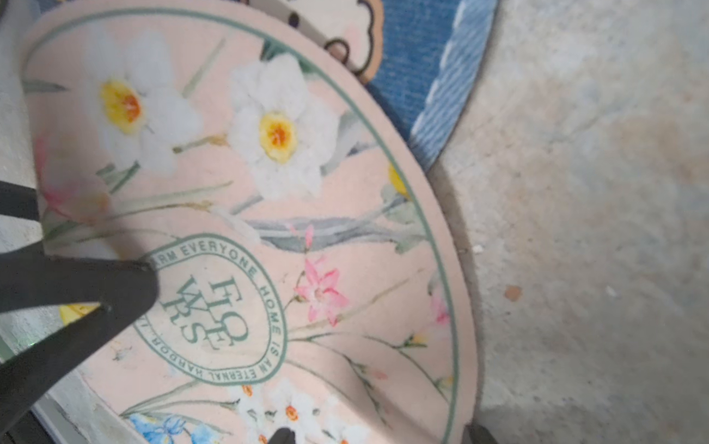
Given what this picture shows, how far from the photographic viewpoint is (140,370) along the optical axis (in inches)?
6.55

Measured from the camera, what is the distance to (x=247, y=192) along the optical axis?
0.11m

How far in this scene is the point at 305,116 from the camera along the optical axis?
9.3cm

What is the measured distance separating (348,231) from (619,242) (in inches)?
2.37

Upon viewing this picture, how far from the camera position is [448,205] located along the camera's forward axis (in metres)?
0.09

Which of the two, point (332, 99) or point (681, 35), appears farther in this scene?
point (332, 99)

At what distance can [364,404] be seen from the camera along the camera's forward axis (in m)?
0.11

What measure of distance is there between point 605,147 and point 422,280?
4.7 centimetres

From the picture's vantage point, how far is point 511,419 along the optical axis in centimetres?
8.7

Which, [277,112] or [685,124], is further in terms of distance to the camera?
[277,112]

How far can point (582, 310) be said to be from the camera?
0.07 metres

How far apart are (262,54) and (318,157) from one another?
28 millimetres

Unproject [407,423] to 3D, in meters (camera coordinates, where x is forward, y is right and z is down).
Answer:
(0.101, 0.015, 0.053)

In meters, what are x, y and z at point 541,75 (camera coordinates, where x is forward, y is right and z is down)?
(0.071, 0.037, -0.027)

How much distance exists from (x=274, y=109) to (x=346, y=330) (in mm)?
59

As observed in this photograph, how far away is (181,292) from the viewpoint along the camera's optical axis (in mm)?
136

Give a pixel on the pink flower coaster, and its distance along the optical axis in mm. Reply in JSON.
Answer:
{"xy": [267, 228], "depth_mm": 107}

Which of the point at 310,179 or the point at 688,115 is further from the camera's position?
the point at 310,179
